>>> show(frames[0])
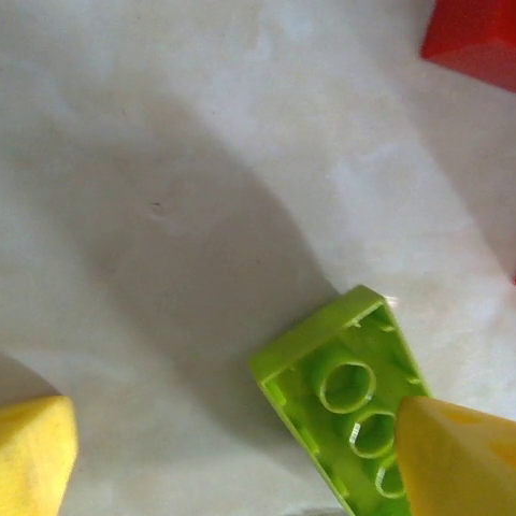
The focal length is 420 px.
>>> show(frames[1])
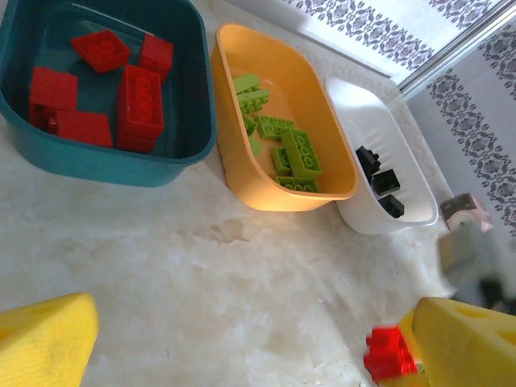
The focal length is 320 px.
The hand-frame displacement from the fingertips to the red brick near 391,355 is 9 centimetres right, 12 centimetres down and 7 centimetres forward.
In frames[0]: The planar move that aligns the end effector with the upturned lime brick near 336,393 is 2 centimetres right and 0 centimetres up.
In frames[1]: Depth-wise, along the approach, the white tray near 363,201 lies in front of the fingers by 28 centimetres.
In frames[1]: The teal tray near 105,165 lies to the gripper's left.
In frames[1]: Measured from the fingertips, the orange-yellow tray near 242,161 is 23 centimetres away.
